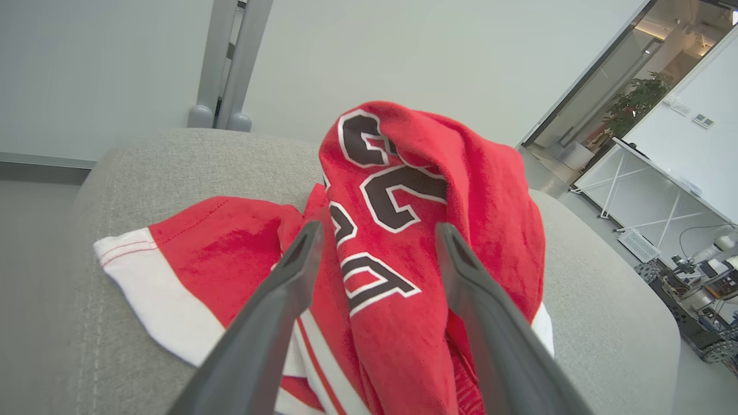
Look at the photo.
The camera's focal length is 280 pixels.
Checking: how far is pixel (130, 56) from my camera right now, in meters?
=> About 0.443 meters
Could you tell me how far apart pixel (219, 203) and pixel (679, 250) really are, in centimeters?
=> About 355.2 centimeters
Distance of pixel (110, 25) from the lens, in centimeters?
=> About 40.3 centimeters
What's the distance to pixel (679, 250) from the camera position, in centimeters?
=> About 235.2 centimeters
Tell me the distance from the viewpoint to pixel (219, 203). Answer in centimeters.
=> About 20.9 centimeters
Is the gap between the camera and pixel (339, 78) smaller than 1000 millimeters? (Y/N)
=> Y
